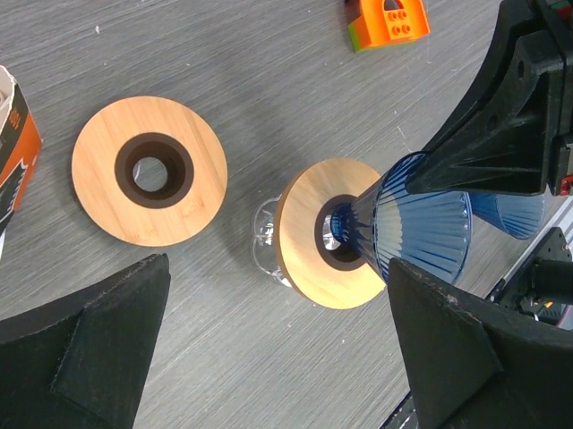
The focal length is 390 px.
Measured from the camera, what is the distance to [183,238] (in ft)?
1.036

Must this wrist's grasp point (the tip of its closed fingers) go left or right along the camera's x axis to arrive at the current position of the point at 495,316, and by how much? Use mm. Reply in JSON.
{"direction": "right", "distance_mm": 50}

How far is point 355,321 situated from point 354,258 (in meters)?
0.144

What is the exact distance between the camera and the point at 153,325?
0.431 ft

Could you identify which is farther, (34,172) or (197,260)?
(197,260)

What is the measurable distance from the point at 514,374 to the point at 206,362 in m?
0.317

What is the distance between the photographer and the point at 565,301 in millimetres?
539

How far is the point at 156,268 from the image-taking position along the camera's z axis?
5.27 inches

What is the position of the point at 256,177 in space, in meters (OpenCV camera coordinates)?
(-0.029, -0.036, 0.377)

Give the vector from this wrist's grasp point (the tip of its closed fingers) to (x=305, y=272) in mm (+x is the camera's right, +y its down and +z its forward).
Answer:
(18, 24, 140)

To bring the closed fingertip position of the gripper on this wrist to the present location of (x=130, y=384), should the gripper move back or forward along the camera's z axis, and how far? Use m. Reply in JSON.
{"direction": "back", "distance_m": 0.037}

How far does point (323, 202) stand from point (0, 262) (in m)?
0.241

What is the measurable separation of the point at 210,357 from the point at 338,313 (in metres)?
0.145

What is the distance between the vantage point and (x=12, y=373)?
63 millimetres

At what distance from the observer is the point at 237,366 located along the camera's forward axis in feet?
1.181

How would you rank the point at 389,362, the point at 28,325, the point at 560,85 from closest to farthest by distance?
the point at 28,325 → the point at 560,85 → the point at 389,362

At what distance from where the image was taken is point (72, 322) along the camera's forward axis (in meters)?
0.083

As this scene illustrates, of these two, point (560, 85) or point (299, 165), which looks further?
point (299, 165)

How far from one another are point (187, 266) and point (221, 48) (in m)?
0.206

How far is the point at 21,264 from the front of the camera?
0.923 feet

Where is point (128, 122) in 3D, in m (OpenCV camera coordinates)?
(-0.122, -0.071, 0.298)

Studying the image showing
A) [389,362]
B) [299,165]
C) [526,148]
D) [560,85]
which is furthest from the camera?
[389,362]

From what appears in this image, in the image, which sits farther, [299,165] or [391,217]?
[299,165]

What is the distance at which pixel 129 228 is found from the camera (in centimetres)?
29.6

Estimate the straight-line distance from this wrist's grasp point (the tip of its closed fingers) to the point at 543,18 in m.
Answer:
0.158

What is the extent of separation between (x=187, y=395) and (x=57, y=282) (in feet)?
0.477

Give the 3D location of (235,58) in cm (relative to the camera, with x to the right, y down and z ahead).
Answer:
(-4.9, -15.0, 37.1)
